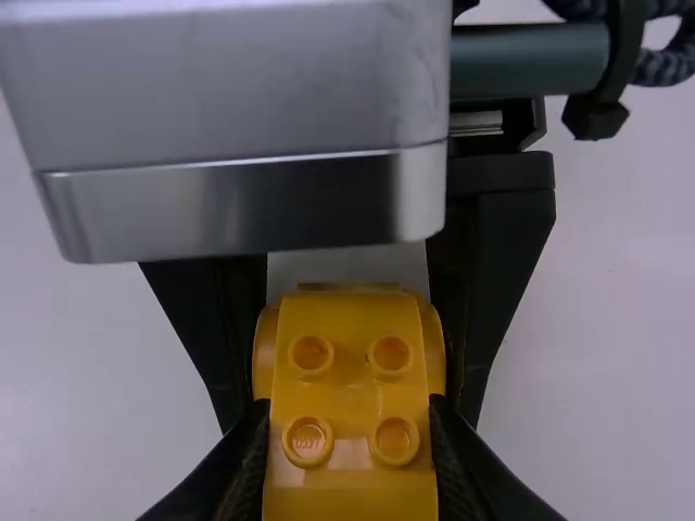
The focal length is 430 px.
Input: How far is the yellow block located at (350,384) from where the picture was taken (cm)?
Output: 8.9 cm.
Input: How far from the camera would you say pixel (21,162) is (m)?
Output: The camera is 0.218 m from pixel (21,162).
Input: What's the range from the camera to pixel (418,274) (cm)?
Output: That's 17.1 cm.
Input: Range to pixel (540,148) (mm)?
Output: Maybe 206 mm.
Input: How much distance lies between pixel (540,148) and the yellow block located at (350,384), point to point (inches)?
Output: Estimated: 6.7 in.
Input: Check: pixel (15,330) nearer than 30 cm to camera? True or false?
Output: True
